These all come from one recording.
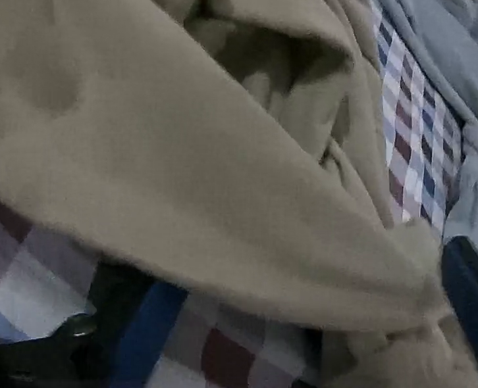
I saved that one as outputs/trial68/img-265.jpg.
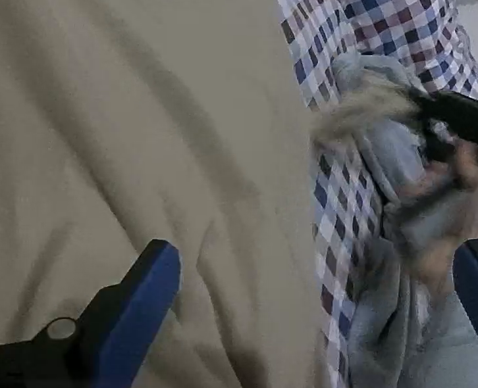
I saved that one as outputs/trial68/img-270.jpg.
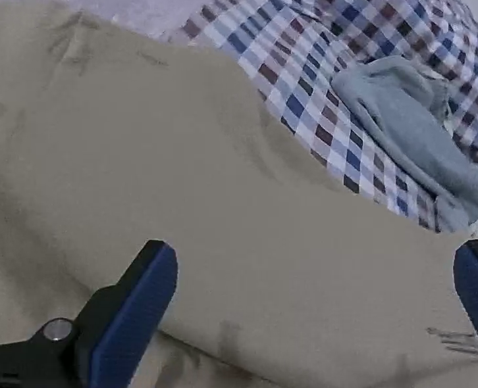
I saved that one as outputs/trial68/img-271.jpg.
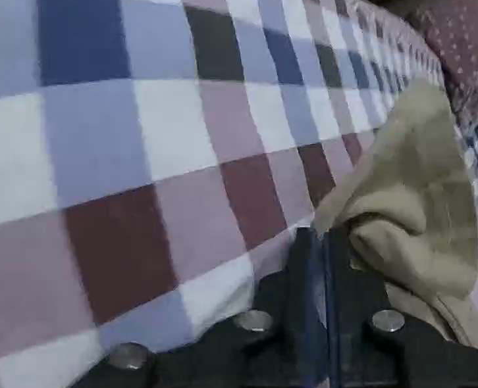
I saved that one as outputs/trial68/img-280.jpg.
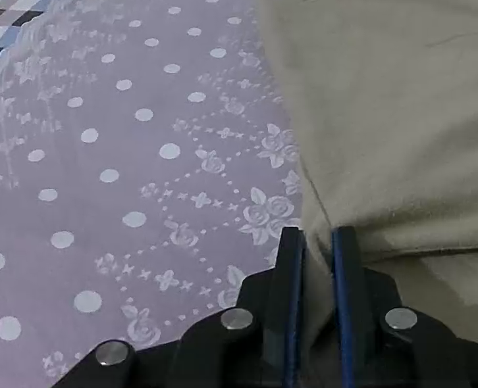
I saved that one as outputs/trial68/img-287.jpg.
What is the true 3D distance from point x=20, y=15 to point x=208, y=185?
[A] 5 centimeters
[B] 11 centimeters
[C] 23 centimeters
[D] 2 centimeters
[C] 23 centimeters
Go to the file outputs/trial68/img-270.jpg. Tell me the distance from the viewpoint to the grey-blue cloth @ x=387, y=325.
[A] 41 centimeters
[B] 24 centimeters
[A] 41 centimeters
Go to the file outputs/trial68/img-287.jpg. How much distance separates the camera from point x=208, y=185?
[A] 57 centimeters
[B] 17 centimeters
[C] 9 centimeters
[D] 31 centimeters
[B] 17 centimeters
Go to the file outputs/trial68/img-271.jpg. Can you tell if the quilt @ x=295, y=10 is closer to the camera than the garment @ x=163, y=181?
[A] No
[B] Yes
[A] No
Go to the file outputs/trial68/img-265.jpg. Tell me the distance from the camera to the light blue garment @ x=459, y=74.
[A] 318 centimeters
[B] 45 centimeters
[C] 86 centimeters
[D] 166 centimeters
[B] 45 centimeters
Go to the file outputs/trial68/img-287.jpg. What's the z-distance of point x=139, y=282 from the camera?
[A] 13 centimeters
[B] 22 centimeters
[A] 13 centimeters
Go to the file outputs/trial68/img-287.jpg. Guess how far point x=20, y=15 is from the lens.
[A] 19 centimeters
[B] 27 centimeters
[B] 27 centimeters
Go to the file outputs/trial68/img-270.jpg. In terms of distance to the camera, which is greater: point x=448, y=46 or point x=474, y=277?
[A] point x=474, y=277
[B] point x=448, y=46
[B] point x=448, y=46
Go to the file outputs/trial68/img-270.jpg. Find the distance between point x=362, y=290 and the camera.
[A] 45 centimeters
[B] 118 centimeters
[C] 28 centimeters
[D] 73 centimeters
[A] 45 centimeters
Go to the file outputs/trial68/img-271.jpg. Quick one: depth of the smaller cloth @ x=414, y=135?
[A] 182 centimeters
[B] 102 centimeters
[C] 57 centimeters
[C] 57 centimeters
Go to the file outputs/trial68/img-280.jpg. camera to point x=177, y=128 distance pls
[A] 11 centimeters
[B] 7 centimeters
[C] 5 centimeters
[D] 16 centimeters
[A] 11 centimeters
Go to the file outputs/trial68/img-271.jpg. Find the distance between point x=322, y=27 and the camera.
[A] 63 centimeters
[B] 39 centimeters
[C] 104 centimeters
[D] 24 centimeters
[A] 63 centimeters
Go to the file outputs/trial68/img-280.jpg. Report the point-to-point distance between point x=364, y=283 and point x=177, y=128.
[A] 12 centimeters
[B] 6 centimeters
[B] 6 centimeters
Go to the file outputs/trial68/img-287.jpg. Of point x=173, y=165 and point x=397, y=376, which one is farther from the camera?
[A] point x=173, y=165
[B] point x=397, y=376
[A] point x=173, y=165
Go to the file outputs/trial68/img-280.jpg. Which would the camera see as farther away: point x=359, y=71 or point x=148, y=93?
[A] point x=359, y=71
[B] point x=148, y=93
[A] point x=359, y=71
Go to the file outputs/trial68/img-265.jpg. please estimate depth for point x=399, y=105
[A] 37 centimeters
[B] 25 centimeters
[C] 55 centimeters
[A] 37 centimeters
